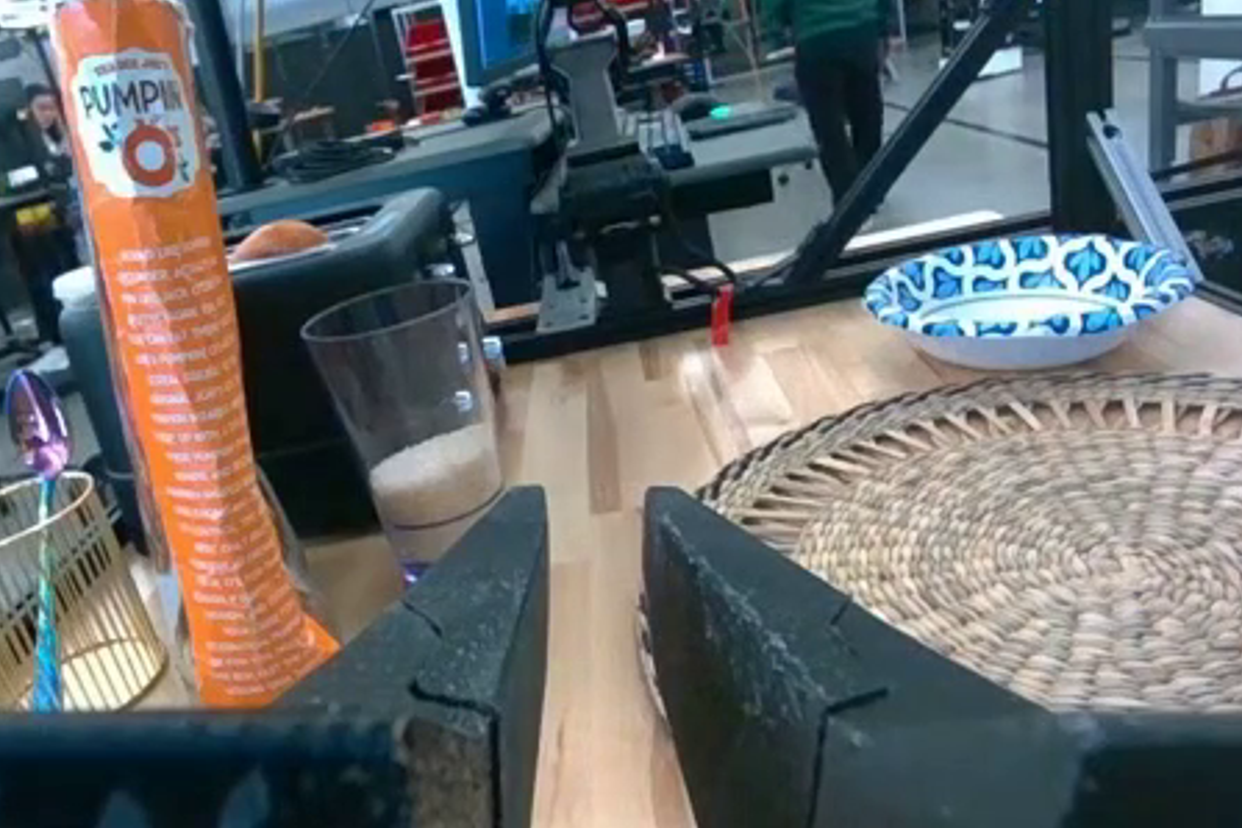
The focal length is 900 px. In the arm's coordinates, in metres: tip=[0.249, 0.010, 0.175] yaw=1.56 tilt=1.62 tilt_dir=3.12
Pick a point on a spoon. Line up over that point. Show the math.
Spoon: pixel (37, 459)
Spot straight below the gripper: below the image
Gap right in the image ≈ -0.273 m
Gap up in the image ≈ 0.314 m
Image right, in the arm's axes = (cos(yaw), sin(yaw)) = (cos(1.56), sin(1.56)) = (0.011, 1.000)
Image up, in the arm's axes = (-sin(yaw), cos(yaw)) = (-1.000, 0.011)
Move = gap right * image right + gap up * image up = -0.273 * (0.011, 1.000) + 0.314 * (-1.000, 0.011) = (-0.317, -0.270) m
New position = tip + move = (0.249, 0.010) + (-0.317, -0.270) = (-0.068, -0.260) m
Distance to move = sqrt((-0.317)^2 + (-0.270)^2) = 0.416 m
Lined up to begin with (within 0.02 m)? 0.416 >= 0.02, so no
